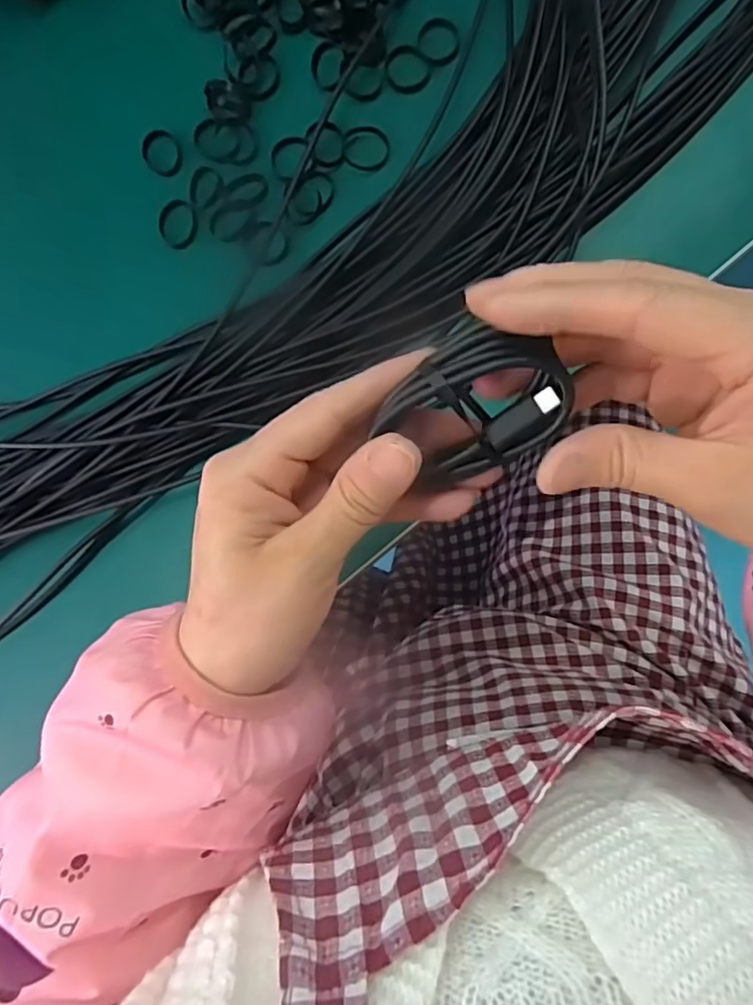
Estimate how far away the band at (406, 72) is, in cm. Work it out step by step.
Opposite edges: (408, 44), (408, 94)
True span ≈ 2.9 cm
Span in pixels = 94 - 44 = 50 px
Focal length ≈ 590 px
Depth = focal length * true span / span in pixels = 590 * 2.9 / 50 = 34.2 cm
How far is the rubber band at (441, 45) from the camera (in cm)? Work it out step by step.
Opposite edges: (438, 17), (438, 67)
True span ≈ 2.9 cm
Span in pixels = 67 - 17 = 50 px
Depth = focal length * true span / span in pixels = 590 * 2.9 / 50 = 34.2 cm
